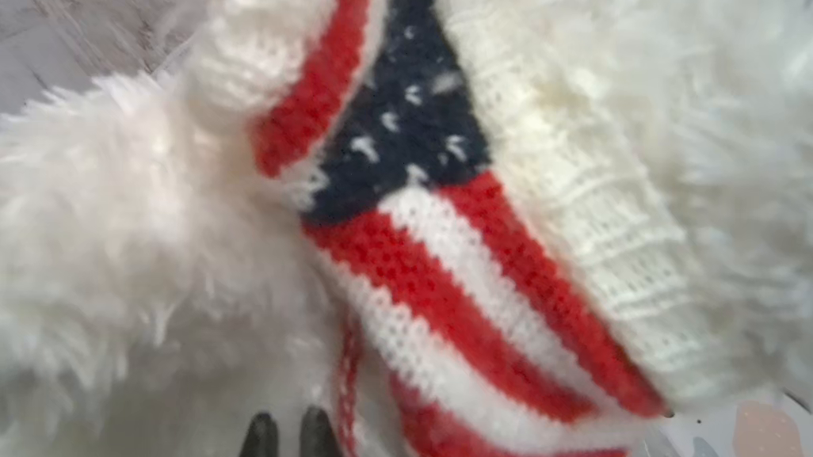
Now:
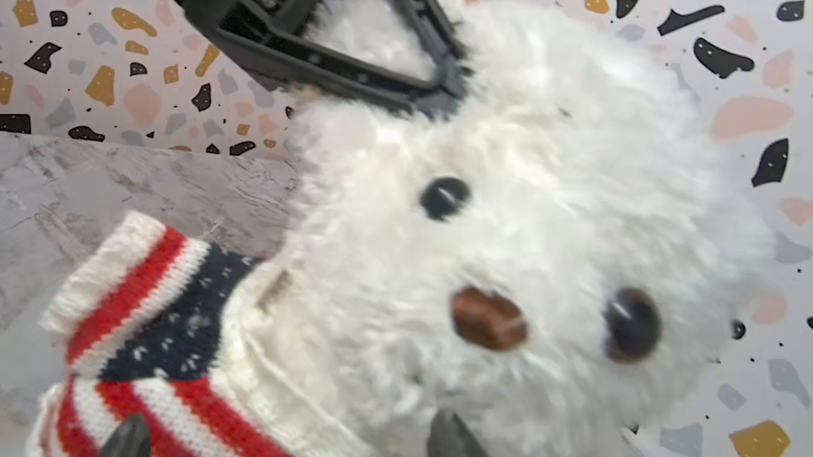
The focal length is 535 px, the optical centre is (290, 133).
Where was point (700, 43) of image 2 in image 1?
out of view
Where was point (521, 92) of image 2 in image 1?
moved
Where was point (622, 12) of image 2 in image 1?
out of view
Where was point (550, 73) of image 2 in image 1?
moved
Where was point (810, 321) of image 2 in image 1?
out of view
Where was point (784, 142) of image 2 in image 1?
out of view
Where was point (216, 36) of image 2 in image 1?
moved
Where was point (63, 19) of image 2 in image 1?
out of view
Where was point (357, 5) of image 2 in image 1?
out of view
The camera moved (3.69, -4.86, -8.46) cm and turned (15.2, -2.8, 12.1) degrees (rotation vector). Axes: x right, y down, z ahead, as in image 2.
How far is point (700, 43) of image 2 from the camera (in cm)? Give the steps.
In image 1: out of view, so can't triangulate
Depth ≈ 59.7 cm
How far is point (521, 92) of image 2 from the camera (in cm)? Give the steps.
In image 1: it moved, so can't triangulate
Depth ≈ 13.0 cm
